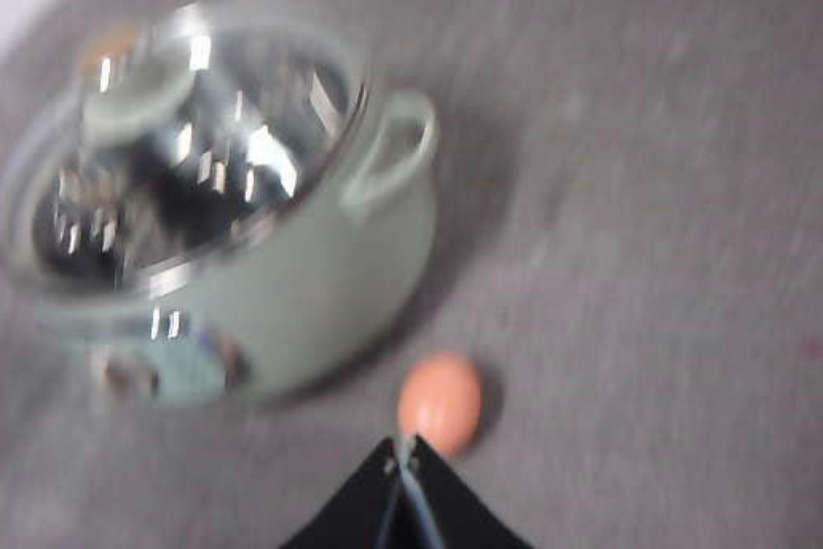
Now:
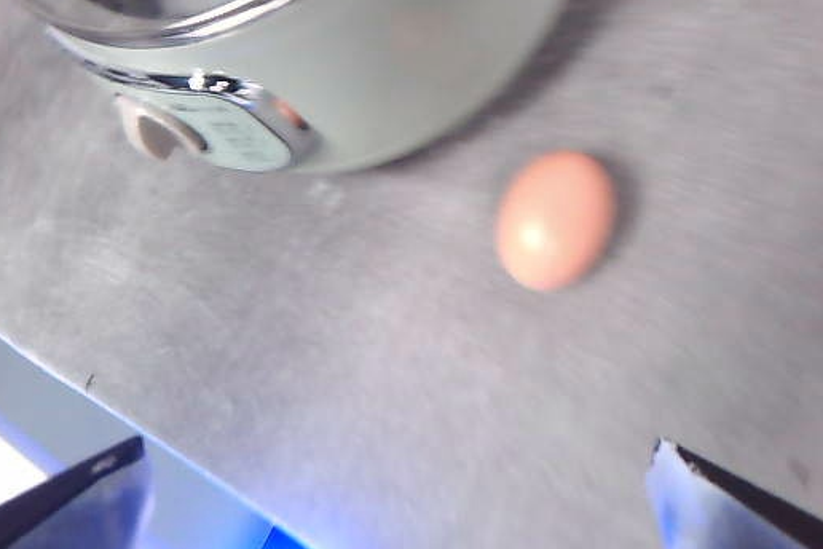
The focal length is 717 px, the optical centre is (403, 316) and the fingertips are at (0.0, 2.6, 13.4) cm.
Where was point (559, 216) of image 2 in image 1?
[446, 401]
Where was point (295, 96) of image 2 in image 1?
[234, 327]
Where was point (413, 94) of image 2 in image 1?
[321, 322]
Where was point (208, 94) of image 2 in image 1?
[162, 339]
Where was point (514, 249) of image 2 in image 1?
[414, 428]
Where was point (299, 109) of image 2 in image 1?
[235, 337]
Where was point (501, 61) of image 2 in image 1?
[382, 300]
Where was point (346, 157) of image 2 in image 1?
[272, 380]
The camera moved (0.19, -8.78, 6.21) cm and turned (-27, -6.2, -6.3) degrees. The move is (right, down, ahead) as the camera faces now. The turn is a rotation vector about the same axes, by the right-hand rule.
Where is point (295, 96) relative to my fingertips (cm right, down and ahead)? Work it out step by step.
In image 1: (234, 327)
Lens distortion: small
With the camera's turn undone = (234, 327) rotated by (27, 6.2, 6.3) degrees = (320, -49)
Disparity in y = -49 - 96 = -145 px
Pixels from centre = -49 - 316 = -365 px
Depth = (focal length · move down - pixels from centre · move ahead) / disparity = (717 · (-8.78) - (-365) · 6.21) / (-145) = (-6295.26 - (-2266.65)) / (-145) = -4028.61 / (-145) = 27.8 cm
Right of the camera = (x - centre x) · depth / focal length = (295 - 403) · 27.8 / 717 = -4.2 cm
Down from the camera = (y - centre y) · depth / focal length = (96 - 316) · 27.8 / 717 = -8.5 cm
From the fingertips = (right, down, depth) - fingertips = (-4.2, -8.5, 27.8) - (0.0, 2.6, 13.4) = (-4.2, -11.1, 14.4) cm
Between the fingers? no
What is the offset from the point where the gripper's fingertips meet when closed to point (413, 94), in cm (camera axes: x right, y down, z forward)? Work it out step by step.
In image 1: (321, 322)
Lens distortion: small
With the camera's turn undone = (321, 322) rotated by (27, 6.2, 6.3) degrees = (415, -46)
Disparity in y = -46 - 94 = -140 px
Pixels from centre = -46 - 316 = -362 px
Depth = (focal length · move down - pixels from centre · move ahead) / disparity = (717 · (-8.78) - (-362) · 6.21) / (-140) = (-6295.26 - (-2248.02)) / (-140) = -4047.24 / (-140) = 28.9 cm
Right of the camera = (x - centre x) · depth / focal length = (413 - 403) · 28.9 / 717 = 0.4 cm
Down from the camera = (y - centre y) · depth / focal length = (94 - 316) · 28.9 / 717 = -8.9 cm
From the fingertips = (right, down, depth) - fingertips = (0.4, -8.9, 28.9) - (0.0, 2.6, 13.4) = (0.4, -11.5, 15.5) cm
Between the fingers? no
